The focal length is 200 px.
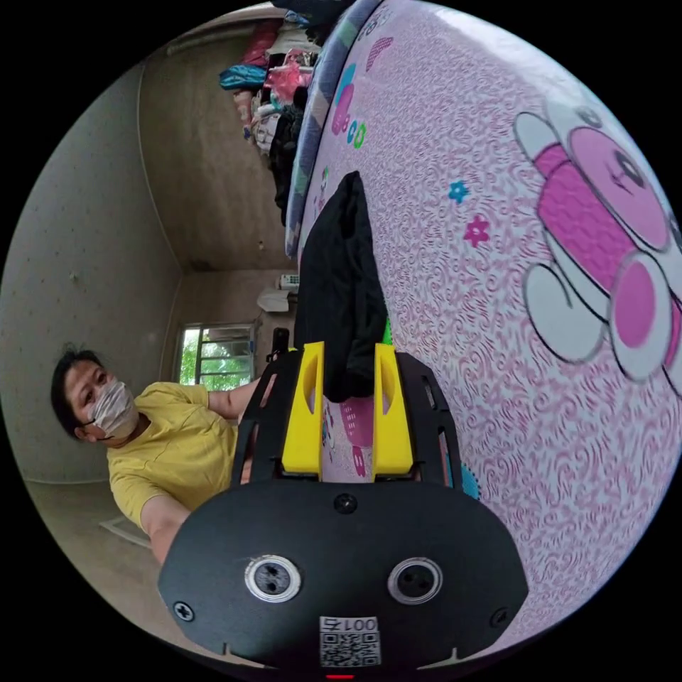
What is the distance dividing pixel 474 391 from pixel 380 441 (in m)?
0.071

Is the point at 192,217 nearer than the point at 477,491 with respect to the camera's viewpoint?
No

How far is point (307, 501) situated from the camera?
0.145 ft

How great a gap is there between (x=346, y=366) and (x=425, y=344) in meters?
0.089

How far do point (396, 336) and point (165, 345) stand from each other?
4035 mm

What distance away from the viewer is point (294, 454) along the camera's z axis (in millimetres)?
63

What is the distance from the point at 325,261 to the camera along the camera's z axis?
249 millimetres

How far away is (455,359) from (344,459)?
1.039ft

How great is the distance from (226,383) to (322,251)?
11.254ft

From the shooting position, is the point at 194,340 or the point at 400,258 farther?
the point at 194,340

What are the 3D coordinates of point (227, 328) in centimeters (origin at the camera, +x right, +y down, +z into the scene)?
(-203.8, -33.8, 318.0)

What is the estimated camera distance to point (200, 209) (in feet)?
6.516

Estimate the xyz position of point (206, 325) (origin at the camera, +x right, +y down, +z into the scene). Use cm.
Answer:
(-240.5, -38.7, 302.8)

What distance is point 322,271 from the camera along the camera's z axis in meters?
0.266

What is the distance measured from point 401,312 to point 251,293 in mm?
3726

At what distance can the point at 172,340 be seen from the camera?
9.084 feet

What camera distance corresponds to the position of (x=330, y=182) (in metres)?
0.356

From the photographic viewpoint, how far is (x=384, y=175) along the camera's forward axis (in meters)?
0.161

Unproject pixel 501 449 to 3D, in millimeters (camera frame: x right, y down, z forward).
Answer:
(84, 54, 79)

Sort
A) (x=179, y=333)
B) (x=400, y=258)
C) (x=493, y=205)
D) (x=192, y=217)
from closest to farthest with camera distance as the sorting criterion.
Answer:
(x=493, y=205) < (x=400, y=258) < (x=192, y=217) < (x=179, y=333)

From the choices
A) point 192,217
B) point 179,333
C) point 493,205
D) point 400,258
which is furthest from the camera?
point 179,333

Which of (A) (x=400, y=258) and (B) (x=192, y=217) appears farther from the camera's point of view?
(B) (x=192, y=217)

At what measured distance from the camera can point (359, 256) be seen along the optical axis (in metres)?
0.205
